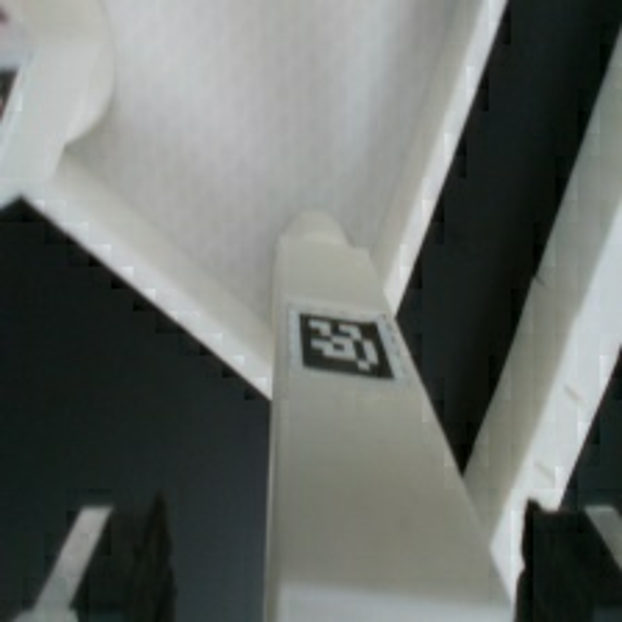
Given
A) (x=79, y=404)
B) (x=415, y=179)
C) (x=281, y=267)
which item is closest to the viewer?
(x=281, y=267)

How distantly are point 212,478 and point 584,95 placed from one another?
0.187 metres

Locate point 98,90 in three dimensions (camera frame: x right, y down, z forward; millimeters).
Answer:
(-78, -44, 159)

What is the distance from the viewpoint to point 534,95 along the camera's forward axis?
18.4 cm

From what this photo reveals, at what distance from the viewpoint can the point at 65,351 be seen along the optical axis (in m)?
0.184

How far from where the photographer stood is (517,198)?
0.191 m

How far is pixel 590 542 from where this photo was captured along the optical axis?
7.7cm

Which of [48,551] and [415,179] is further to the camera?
[48,551]

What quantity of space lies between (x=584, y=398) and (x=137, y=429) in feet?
0.614

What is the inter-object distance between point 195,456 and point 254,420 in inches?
1.10

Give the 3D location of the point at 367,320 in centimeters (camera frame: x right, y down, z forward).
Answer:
(1.4, 0.2, 11.6)

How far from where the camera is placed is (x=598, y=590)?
7.4 cm

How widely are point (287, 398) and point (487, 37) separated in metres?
0.113

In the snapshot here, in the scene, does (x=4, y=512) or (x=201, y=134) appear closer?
(x=201, y=134)

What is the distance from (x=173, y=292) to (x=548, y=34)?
0.159m

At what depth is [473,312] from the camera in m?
0.198

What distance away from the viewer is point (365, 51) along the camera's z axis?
0.173 m

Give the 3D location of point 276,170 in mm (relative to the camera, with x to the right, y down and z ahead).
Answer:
(-16, -31, 178)

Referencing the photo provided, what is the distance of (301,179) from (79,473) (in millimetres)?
122

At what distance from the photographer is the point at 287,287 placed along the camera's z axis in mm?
122

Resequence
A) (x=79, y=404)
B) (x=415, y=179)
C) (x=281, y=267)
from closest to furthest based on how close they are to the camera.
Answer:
(x=281, y=267) < (x=415, y=179) < (x=79, y=404)

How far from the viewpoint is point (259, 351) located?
6.49 inches

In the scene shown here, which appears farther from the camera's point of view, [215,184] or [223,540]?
[223,540]
